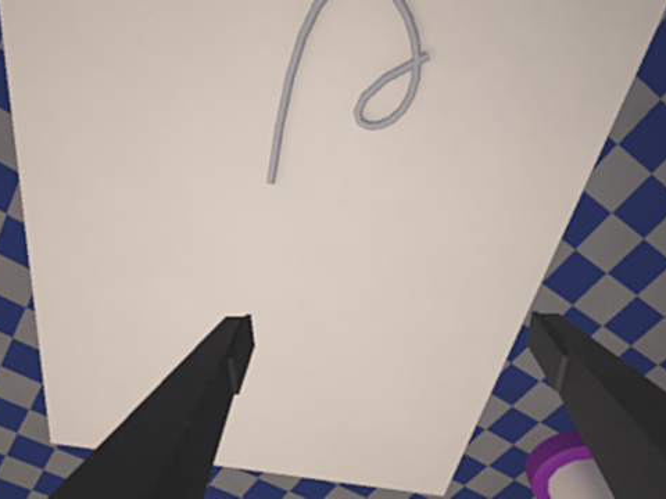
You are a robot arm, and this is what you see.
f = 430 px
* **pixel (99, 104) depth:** 28.5 cm
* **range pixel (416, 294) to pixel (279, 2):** 21.9 cm
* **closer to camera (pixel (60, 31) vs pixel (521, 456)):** pixel (60, 31)
